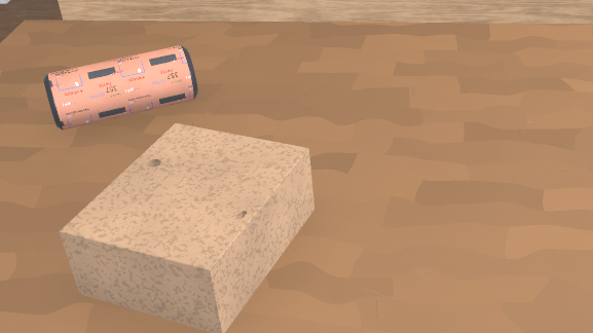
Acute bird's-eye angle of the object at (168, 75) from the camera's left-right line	18 deg
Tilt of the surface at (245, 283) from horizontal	90 deg
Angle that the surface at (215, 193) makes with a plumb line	90 deg
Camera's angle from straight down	56 deg
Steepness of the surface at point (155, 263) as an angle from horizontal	90 deg
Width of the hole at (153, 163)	1.1 cm
